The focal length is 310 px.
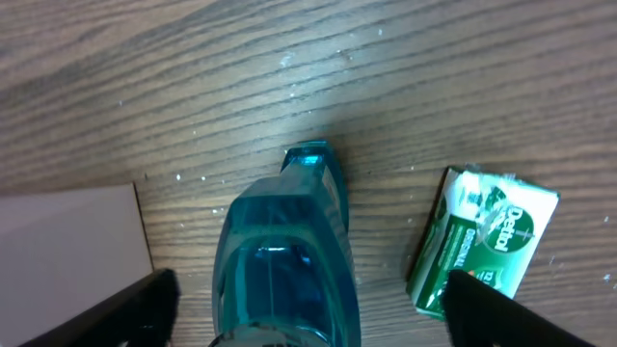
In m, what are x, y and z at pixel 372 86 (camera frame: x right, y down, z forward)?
(0.040, -0.052, 0.188)

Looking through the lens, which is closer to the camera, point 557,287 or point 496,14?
point 496,14

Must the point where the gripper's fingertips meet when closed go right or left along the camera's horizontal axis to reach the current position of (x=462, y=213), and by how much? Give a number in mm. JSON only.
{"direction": "right", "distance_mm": 87}

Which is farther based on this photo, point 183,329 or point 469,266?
point 183,329

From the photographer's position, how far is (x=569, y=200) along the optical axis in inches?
7.55

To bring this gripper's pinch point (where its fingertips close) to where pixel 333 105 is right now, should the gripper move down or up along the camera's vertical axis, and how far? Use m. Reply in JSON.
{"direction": "up", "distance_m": 0.076}

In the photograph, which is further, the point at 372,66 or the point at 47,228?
the point at 372,66

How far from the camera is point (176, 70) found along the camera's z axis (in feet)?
0.642

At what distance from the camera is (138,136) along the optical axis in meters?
0.207

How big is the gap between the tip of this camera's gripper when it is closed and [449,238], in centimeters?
11.5

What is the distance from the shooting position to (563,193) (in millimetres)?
191

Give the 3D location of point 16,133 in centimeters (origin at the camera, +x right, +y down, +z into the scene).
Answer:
(-19.9, -2.7, 21.4)

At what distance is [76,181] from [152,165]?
0.059m

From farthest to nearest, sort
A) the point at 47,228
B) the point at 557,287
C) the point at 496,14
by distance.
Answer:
the point at 557,287 → the point at 496,14 → the point at 47,228

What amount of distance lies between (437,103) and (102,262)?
0.708ft

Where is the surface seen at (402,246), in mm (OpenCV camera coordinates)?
(64, 49, 207)

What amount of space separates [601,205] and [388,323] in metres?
0.153

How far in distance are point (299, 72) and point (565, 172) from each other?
173mm

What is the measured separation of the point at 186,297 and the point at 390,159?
17.6 centimetres

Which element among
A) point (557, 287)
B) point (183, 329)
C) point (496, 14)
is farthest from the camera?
point (183, 329)

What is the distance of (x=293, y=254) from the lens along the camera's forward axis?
2.92 inches

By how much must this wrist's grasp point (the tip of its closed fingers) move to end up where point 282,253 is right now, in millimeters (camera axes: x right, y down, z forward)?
(-5, -15, -21)

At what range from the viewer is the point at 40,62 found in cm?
20.2

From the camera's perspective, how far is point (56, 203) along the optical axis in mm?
179

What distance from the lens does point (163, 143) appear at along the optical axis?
0.676 feet

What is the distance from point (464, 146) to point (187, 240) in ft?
0.633

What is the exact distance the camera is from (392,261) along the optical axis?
210 mm
